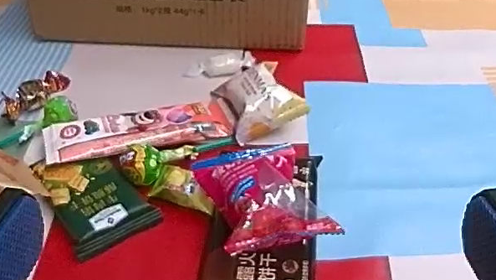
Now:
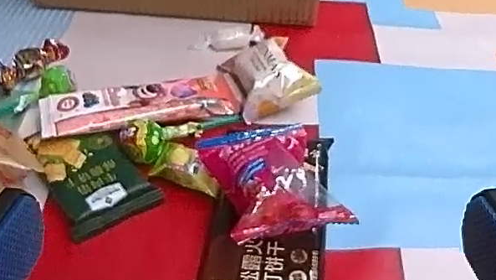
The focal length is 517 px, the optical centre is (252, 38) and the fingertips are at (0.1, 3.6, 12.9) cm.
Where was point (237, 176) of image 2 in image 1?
[229, 193]
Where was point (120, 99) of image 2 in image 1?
[118, 126]
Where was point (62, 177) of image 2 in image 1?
[66, 200]
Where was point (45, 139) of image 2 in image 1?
[49, 165]
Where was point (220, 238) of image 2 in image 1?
[215, 251]
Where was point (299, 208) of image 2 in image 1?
[288, 221]
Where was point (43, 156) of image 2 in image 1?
[48, 181]
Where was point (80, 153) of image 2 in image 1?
[83, 178]
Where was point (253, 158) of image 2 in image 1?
[243, 176]
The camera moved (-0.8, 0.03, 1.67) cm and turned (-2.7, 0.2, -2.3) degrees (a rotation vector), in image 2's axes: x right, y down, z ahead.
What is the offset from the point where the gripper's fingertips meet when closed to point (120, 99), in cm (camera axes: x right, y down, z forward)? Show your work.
Match in image 1: (118, 126)
Lens distortion: small
With the camera's turn undone = (118, 126) rotated by (2.7, -0.2, 2.3) degrees = (114, 96)
Shift in x = 114 - 120 = -6 px, too small to triangulate
Estimated depth ~ 30.4 cm
Right of the camera ~ -8.0 cm
Down from the camera ~ 3.7 cm
From the fingertips = (right, down, depth) - fingertips = (-8.0, 3.7, 30.4) - (0.1, 3.6, 12.9) = (-8.1, 0.1, 17.5) cm
Would closing now pinch that exact spot? no
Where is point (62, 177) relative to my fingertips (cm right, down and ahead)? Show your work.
Match in image 1: (66, 200)
Lens distortion: too large to triangulate
Estimated depth ~ 25.8 cm
Right of the camera ~ -10.2 cm
Down from the camera ~ 7.4 cm
From the fingertips = (right, down, depth) - fingertips = (-10.2, 7.4, 25.8) - (0.1, 3.6, 12.9) = (-10.3, 3.8, 12.9) cm
Would closing now pinch that exact spot? no
